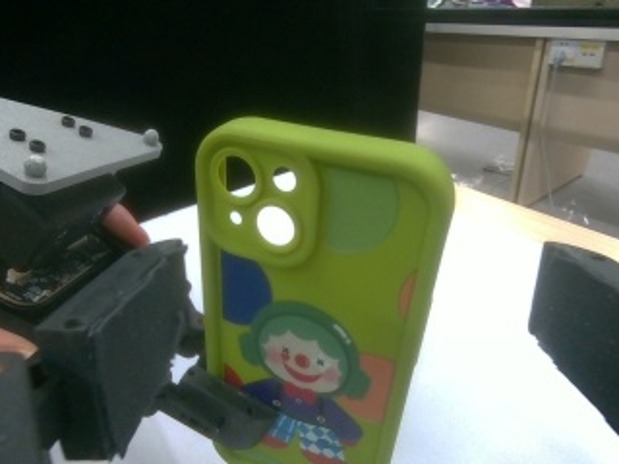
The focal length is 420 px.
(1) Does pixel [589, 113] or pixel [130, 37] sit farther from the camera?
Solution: Pixel [589, 113].
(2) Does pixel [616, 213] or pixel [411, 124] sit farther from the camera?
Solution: Pixel [616, 213].
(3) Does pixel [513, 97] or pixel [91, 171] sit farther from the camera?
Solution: Pixel [513, 97].
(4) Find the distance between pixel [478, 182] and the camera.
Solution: Approximately 1.96 m.
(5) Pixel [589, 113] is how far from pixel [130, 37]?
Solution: Approximately 1.43 m.
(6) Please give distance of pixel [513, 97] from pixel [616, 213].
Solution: Approximately 0.63 m.
